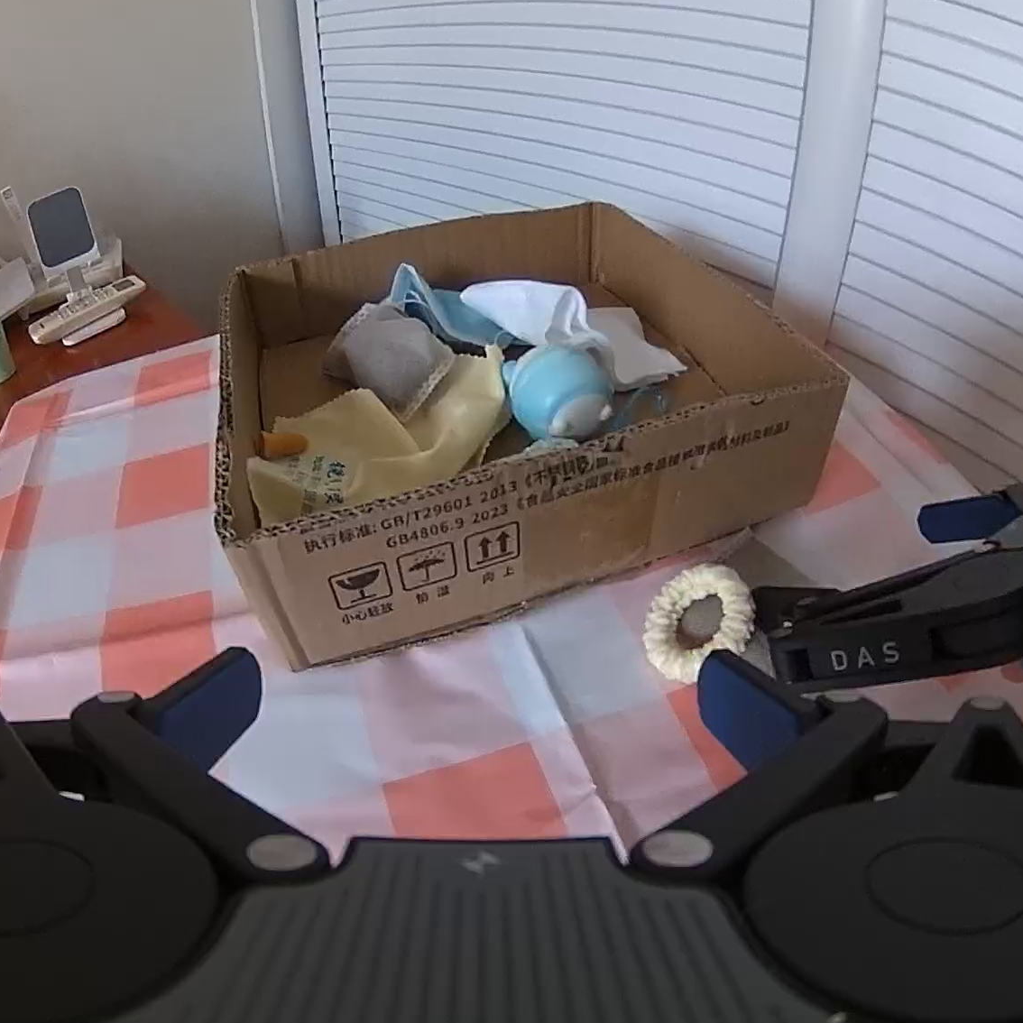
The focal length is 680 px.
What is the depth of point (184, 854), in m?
0.054
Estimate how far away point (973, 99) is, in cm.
27.1
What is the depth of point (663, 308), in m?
0.385
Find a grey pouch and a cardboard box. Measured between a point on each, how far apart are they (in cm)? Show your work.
Grey pouch: pixel (384, 351), depth ~ 33.1 cm
Cardboard box: pixel (439, 558), depth ~ 23.2 cm
Gap in the image plane ~ 10.0 cm
Depth gap = 33.1 - 23.2 = 9.9 cm
Straight-line distance = sqrt(gap in the image plane**2 + depth gap**2) = sqrt(10.0**2 + 9.9**2) = 14.1 cm
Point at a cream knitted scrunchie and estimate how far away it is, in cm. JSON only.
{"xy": [700, 583], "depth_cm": 23.2}
